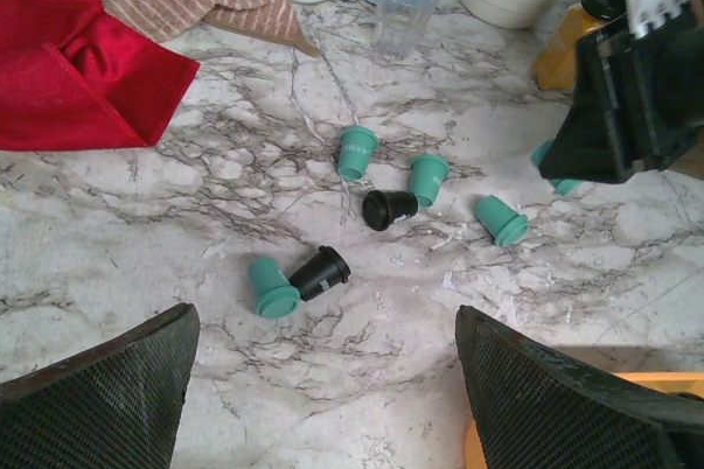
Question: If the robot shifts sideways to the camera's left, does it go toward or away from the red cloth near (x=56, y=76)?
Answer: toward

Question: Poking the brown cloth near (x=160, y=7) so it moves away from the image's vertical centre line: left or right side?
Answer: right

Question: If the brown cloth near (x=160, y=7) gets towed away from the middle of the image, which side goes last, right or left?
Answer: right

